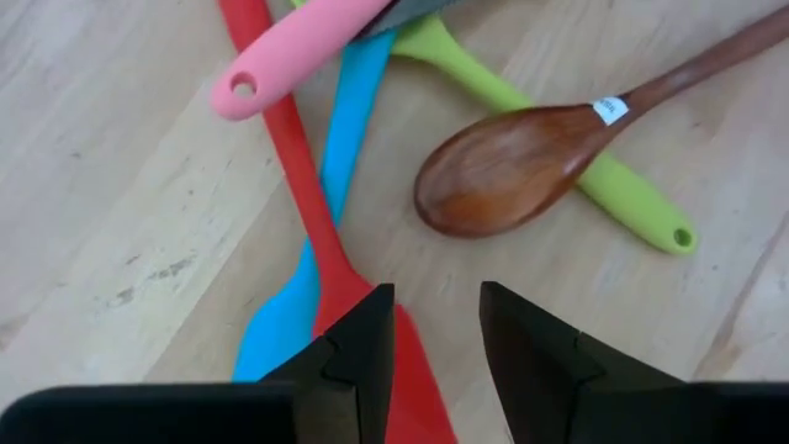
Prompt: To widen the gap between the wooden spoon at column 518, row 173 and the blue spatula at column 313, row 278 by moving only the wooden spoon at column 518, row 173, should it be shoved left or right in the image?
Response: Right.

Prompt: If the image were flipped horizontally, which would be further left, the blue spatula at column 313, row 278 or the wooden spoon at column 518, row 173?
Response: The wooden spoon.

